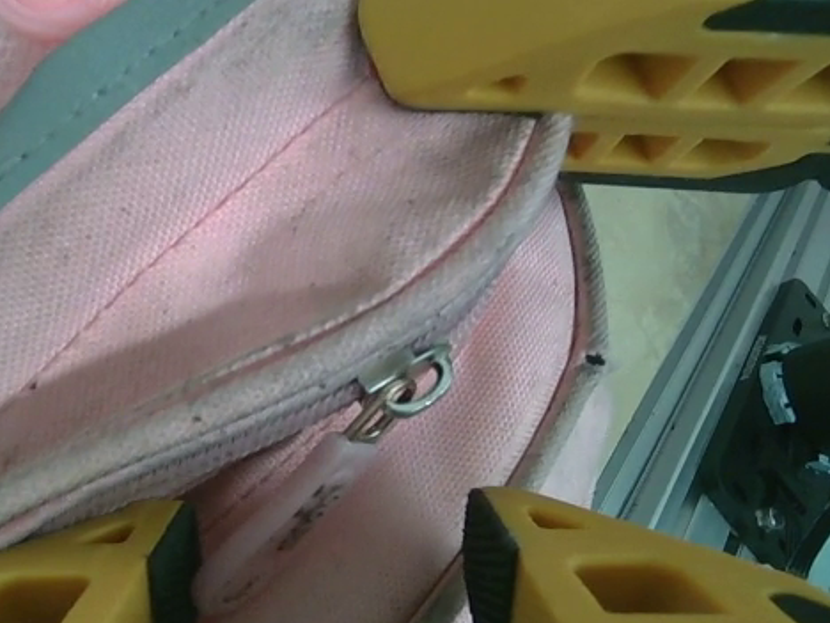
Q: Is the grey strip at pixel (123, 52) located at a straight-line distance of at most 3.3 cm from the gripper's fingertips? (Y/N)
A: N.
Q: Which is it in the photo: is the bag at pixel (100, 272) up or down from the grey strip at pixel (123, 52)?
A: Down.
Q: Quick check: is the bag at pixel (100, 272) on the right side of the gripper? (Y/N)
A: N.
